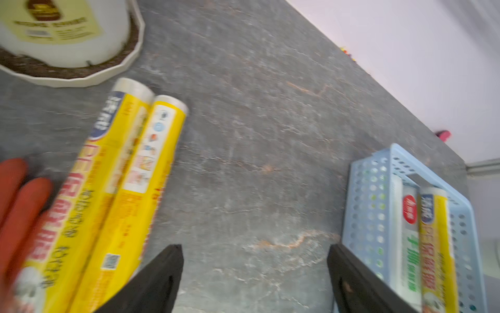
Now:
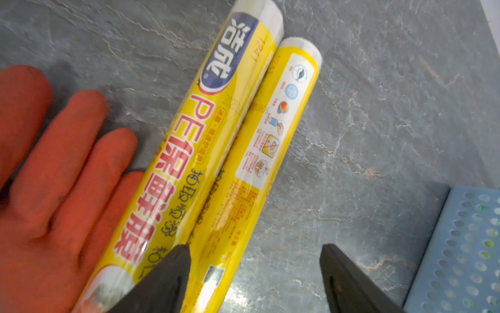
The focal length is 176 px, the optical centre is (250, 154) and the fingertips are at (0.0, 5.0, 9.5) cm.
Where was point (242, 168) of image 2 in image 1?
[126, 182]
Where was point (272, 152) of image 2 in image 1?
[148, 167]
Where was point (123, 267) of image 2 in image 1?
[33, 265]
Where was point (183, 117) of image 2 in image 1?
[77, 159]
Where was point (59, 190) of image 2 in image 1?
out of view
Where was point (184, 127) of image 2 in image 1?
[77, 164]
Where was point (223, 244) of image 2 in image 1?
[115, 236]
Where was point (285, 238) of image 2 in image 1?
[197, 235]
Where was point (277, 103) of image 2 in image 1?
[149, 136]
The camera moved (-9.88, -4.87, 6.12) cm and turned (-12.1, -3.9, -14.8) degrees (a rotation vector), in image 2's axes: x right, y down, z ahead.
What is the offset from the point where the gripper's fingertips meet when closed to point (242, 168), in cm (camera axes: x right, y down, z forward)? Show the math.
In image 1: (126, 182)
Lens distortion: small
Corrected for the turn = (126, 182) rotated by (12.1, 3.9, 14.8) degrees = (144, 115)
Shift in x = 144 − 242 = -98 px
Pixels from centre = 144 − 250 = -106 px
Depth = (focal length × move right − pixels from centre × move ahead) ÷ shift = (176 × (-9.88) − (-106) × 6.12) ÷ (-98) = (-1738.88 − (-648.72)) ÷ (-98) = -1090.16 ÷ (-98) = 11.1 cm
Right of the camera = (x − centre x) × depth ÷ focal length = (242 − 250) × 11.1 ÷ 176 = -0.5 cm
Down from the camera = (y − centre y) × depth ÷ focal length = (168 − 154) × 11.1 ÷ 176 = 0.9 cm
From the fingertips = (right, down, depth) − fingertips = (-0.5, 0.9, 11.1) − (0.0, 5.0, 9.5) = (-0.5, -4.1, 1.6) cm
Would the fingertips close on that exact spot? no
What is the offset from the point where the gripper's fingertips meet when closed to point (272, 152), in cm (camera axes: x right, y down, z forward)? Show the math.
In image 1: (148, 167)
Lens distortion: small
Corrected for the turn = (148, 167) rotated by (12.1, 3.9, 14.8) degrees = (166, 106)
Shift in x = 166 − 272 = -106 px
Pixels from centre = 166 − 250 = -84 px
Depth = (focal length × move right − pixels from centre × move ahead) ÷ shift = (176 × (-9.88) − (-84) × 6.12) ÷ (-106) = (-1738.88 − (-514.08)) ÷ (-106) = -1224.8 ÷ (-106) = 11.6 cm
Right of the camera = (x − centre x) × depth ÷ focal length = (272 − 250) × 11.6 ÷ 176 = 1.4 cm
Down from the camera = (y − centre y) × depth ÷ focal length = (152 − 154) × 11.6 ÷ 176 = -0.1 cm
From the fingertips = (right, down, depth) − fingertips = (1.4, -0.1, 11.6) − (0.0, 5.0, 9.5) = (1.4, -5.1, 2.1) cm
Would the fingertips close on that exact spot? no
